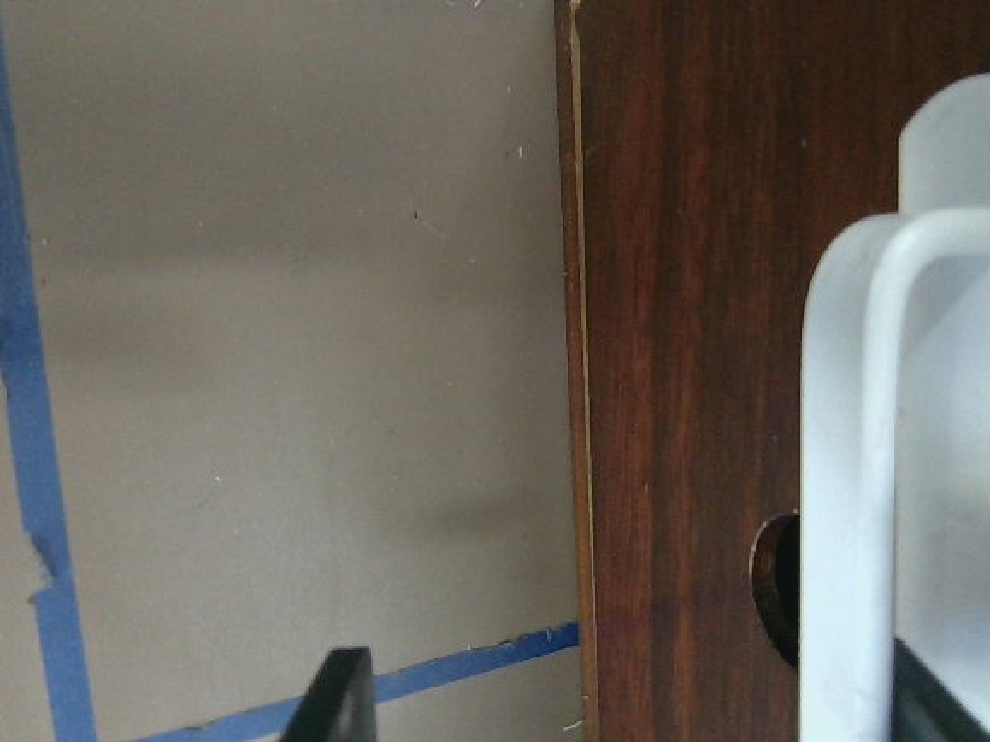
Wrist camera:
[request] sideways + vertical offset from gripper axis to the handle near (889,471)
Use inches. Digits only. Count right and down as positive.
[reply] (+1.5, -1.9)
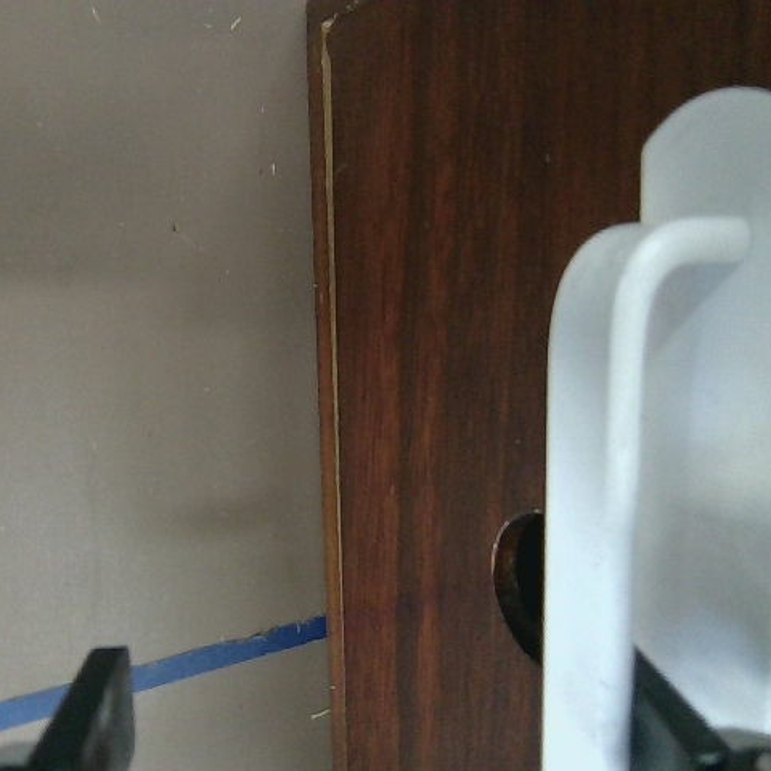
[request] sideways + vertical offset from gripper axis to the drawer near (423,320)
Use inches. Digits only. Use signs: + is right and down.
[reply] (+1.0, -2.8)
